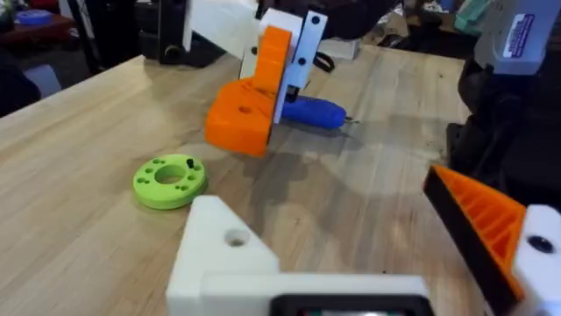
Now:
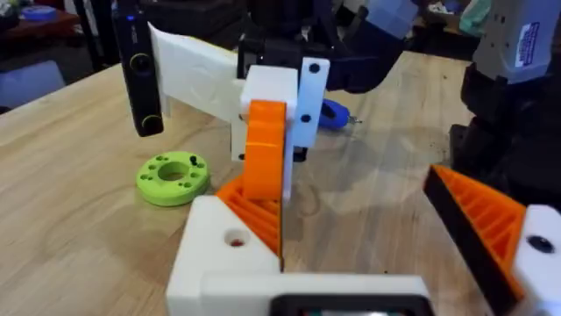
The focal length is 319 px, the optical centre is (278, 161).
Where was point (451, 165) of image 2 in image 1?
[449, 164]
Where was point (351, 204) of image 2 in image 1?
[349, 204]
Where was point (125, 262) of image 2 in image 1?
[123, 266]
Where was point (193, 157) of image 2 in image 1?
[190, 160]
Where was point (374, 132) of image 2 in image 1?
[371, 131]
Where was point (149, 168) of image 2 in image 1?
[146, 171]
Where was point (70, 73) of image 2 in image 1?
[66, 77]
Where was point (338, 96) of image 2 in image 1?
[336, 94]
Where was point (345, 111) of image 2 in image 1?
[342, 111]
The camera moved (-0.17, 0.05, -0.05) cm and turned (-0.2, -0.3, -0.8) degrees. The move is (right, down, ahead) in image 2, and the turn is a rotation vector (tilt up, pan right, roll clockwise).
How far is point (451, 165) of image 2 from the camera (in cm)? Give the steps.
Same point in image 1: (449, 164)
Lens distortion: small
Corrected for the turn = (449, 164) rotated by (0.2, 0.3, 0.8) degrees = (451, 165)
Shift in x = 451 - 451 = 0 px, too small to triangulate
Estimated depth ≈ 46.8 cm
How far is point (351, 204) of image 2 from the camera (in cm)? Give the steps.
Same point in image 1: (349, 204)
Lens distortion: small
Corrected for the turn = (349, 204) rotated by (0.2, 0.3, 0.8) degrees = (350, 204)
Shift in x = 350 - 351 = -1 px, too small to triangulate
Estimated depth ≈ 40.3 cm
